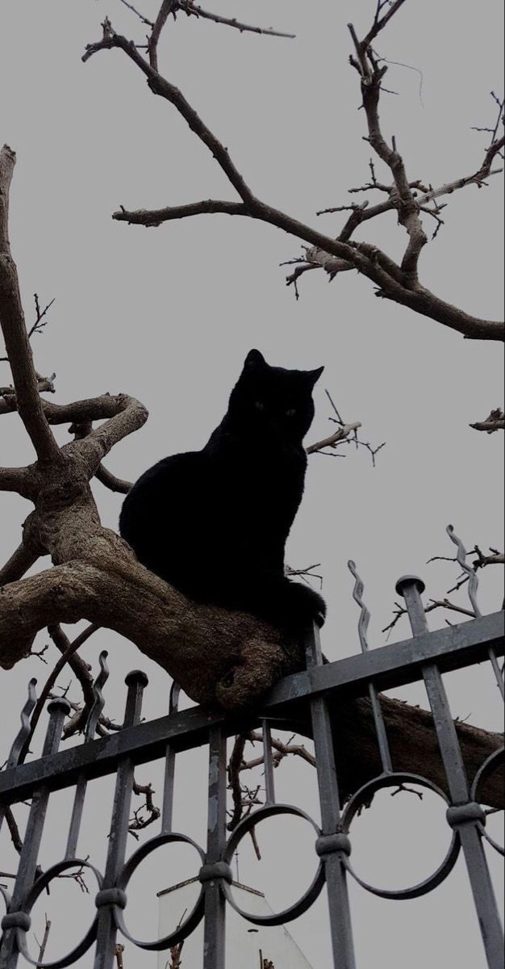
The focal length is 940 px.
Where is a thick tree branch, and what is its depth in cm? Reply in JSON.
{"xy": [406, 746], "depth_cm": 104.8}
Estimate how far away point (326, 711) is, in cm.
100.7
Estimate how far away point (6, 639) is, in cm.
110.1
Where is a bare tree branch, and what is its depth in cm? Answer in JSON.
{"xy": [348, 252], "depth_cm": 122.4}
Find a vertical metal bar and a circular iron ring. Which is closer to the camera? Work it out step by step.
Vertical metal bar: pixel (370, 685), depth ≈ 98.8 cm
Circular iron ring: pixel (307, 893), depth ≈ 89.0 cm
Compare the depths: 89.0 < 98.8
Answer: circular iron ring
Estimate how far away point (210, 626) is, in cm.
111.3
